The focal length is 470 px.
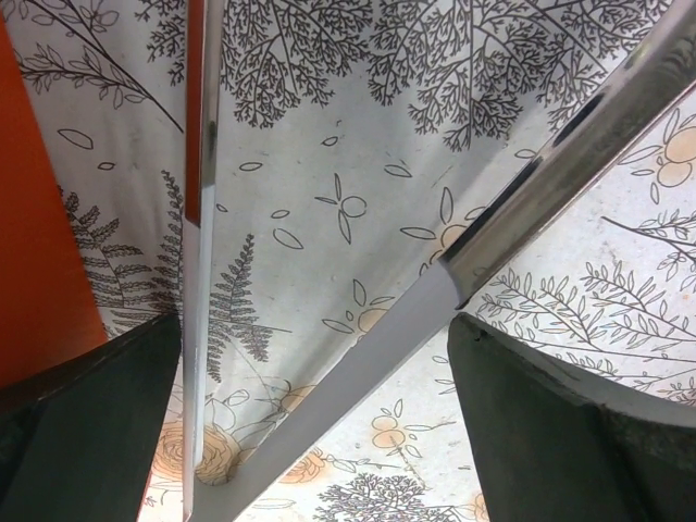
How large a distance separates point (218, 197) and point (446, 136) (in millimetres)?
61

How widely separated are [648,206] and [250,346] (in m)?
0.12

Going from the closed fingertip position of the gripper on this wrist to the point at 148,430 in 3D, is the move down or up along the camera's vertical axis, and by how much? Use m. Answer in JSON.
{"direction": "down", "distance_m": 0.024}

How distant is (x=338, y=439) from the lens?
183 mm

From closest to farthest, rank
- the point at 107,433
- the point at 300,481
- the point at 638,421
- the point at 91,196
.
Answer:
1. the point at 638,421
2. the point at 107,433
3. the point at 91,196
4. the point at 300,481

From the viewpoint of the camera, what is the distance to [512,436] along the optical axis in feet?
0.34

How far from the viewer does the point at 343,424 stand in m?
0.18

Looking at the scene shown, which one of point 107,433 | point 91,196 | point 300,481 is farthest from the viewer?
point 300,481

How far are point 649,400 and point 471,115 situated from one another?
7.2cm

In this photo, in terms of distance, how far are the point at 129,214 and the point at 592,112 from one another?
12.0 cm

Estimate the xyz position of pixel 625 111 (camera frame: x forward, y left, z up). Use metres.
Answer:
(0.112, -0.063, 0.034)

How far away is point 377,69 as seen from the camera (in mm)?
110

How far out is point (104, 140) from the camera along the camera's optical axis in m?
0.11

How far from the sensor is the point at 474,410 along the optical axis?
12.7 centimetres

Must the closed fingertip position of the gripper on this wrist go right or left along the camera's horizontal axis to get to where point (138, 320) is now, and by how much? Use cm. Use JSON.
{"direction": "left", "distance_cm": 5.5}

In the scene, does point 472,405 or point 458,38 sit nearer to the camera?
point 458,38

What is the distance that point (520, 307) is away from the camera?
0.499 feet

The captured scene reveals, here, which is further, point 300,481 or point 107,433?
point 300,481

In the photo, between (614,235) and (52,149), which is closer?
(52,149)

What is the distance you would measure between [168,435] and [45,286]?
88 mm

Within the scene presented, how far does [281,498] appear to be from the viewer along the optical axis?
0.670ft

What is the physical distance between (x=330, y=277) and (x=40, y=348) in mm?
79

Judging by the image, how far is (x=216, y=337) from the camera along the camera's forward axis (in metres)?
0.15

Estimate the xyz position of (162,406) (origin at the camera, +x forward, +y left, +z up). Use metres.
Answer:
(0.129, 0.053, -0.041)

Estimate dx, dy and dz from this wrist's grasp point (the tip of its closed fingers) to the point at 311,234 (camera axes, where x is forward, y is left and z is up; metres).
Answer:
(-0.017, -0.001, 0.027)

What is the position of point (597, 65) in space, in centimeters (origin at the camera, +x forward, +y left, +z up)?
(11.3, -5.8, 4.5)

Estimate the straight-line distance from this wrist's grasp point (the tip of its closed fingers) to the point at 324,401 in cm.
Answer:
2.9
